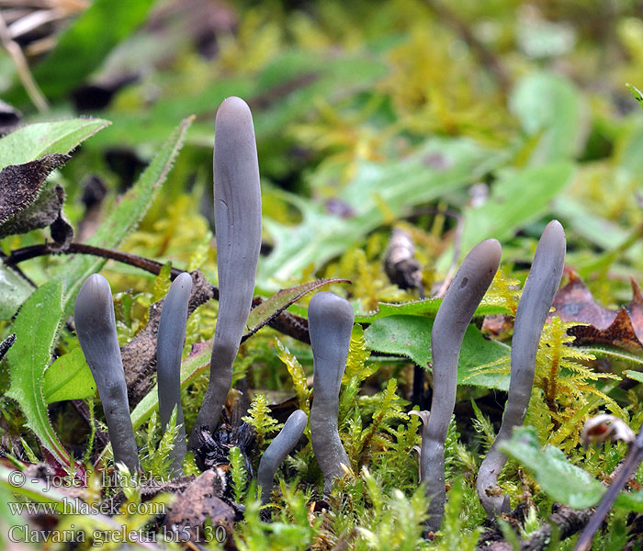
**Question:** The curved fungal club @ (232, 249) is less than 6 cm from camera, true? Answer yes or no.
**Answer:** No

**Question:** Who's closer to the camera, the hairy green leaf @ (205, 347) or the cluster of club fungi @ (321, 332)?
**Answer:** The cluster of club fungi

**Question:** Give the depth of the thin stick @ (89, 251) relative to the camera.
**Answer:** 16.2 cm

**Question:** Estimate depth: the point at (26, 223).
**Answer:** 15.4 cm

**Question:** Relative to the point at (16, 147), how far back does the point at (326, 212) sit?
**Answer:** 8.0 cm

